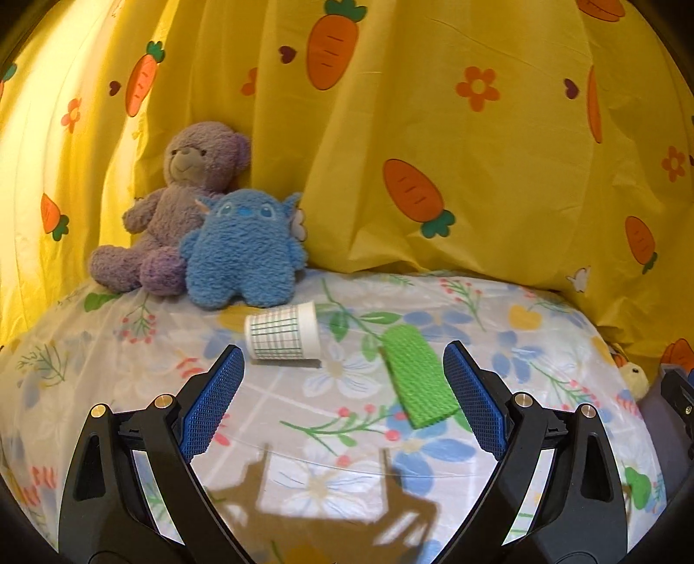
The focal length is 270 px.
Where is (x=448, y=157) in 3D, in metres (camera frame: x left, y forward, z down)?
(-0.175, 0.385, -0.198)

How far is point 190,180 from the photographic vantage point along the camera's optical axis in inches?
16.48

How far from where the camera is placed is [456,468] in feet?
0.57

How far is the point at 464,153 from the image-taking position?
0.37 m

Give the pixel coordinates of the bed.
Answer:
[130, 391]

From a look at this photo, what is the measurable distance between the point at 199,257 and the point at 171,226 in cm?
15.9

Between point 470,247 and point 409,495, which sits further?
point 470,247

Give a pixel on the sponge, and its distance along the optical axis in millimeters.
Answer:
[419,378], 243 millimeters

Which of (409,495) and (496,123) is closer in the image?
(409,495)

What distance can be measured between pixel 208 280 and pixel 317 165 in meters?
0.22

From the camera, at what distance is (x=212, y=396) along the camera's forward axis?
80 mm

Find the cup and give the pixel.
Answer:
[283,333]

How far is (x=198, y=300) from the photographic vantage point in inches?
13.00

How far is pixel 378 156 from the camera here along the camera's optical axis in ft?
1.24

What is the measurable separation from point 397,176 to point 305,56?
0.26 meters

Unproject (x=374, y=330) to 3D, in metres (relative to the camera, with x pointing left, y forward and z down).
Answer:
(-0.040, 0.341, 0.071)

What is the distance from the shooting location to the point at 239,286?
36.4 centimetres

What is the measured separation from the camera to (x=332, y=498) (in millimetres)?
154

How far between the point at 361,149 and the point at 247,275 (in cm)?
23.2

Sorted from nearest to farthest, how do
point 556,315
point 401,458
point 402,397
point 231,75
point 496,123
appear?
point 401,458 < point 402,397 < point 496,123 < point 556,315 < point 231,75
